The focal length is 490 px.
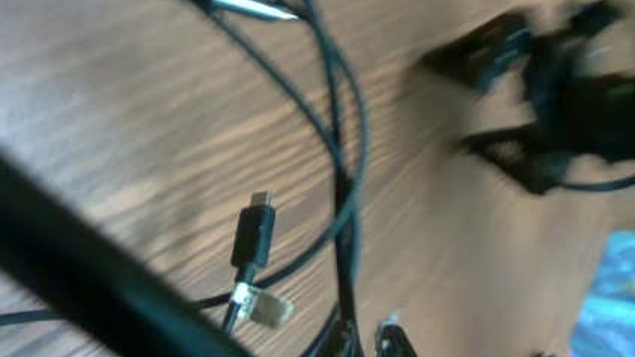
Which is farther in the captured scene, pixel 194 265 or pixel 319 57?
pixel 319 57

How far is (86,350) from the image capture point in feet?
0.674

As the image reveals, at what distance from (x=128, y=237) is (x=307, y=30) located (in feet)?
0.530

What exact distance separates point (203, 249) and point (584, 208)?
2.042ft

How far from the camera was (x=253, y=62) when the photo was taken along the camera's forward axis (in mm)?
273

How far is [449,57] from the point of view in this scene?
35.4 cm

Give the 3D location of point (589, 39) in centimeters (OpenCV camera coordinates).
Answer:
(20.2, -10.3, 34.1)

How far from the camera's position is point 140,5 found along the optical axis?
0.230 m

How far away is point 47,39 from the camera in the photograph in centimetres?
20.3

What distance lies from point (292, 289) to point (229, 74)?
123 mm

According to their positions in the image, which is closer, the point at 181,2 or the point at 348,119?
the point at 181,2

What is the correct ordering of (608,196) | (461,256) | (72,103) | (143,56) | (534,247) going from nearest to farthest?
(72,103) → (143,56) → (461,256) → (534,247) → (608,196)

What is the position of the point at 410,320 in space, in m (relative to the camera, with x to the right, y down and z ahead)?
(0.069, 0.105, 0.359)

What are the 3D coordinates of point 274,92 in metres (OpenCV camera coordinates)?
(-0.024, -0.049, 0.282)

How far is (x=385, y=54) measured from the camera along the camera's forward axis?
14.17 inches

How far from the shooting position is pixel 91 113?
21.3 cm

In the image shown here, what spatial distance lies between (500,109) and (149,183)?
383 mm

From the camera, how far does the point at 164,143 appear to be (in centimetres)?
23.4

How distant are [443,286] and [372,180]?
123 millimetres

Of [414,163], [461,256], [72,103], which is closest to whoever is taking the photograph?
[72,103]

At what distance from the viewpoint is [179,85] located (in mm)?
241

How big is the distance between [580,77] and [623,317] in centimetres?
80.0

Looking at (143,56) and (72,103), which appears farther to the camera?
(143,56)
